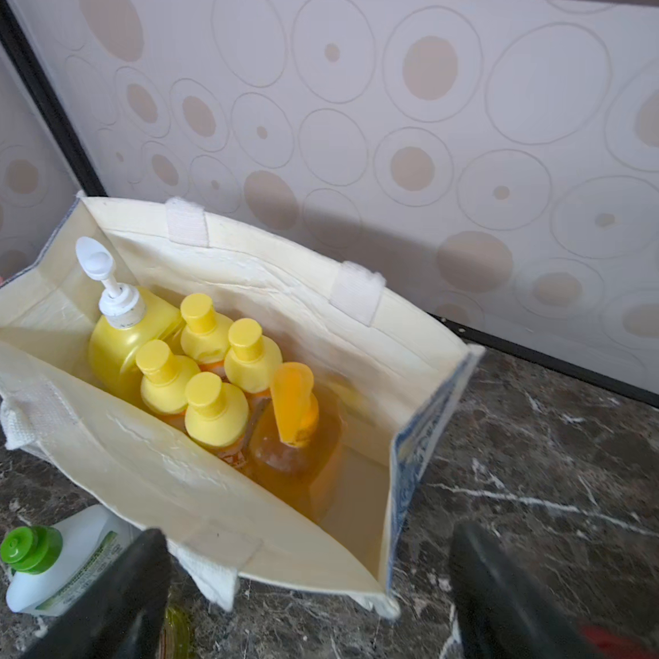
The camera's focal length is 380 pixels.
Is the yellow white-pump bottle at (140, 319) within a radius of 70 cm around the gripper fingertips? Return JSON.
Answer: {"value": true}
